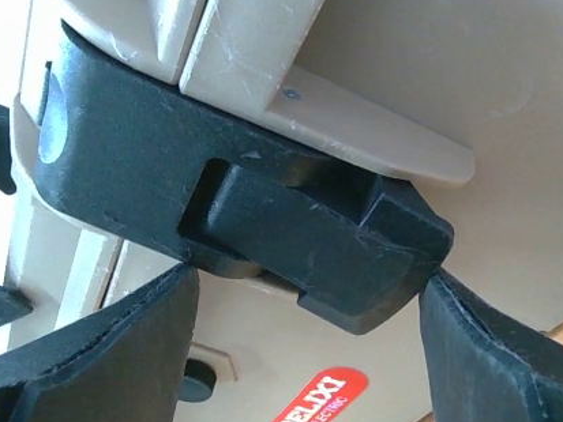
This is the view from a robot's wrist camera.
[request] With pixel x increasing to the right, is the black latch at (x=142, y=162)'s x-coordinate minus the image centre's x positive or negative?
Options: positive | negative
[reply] negative
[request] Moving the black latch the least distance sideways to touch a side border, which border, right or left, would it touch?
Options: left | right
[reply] left
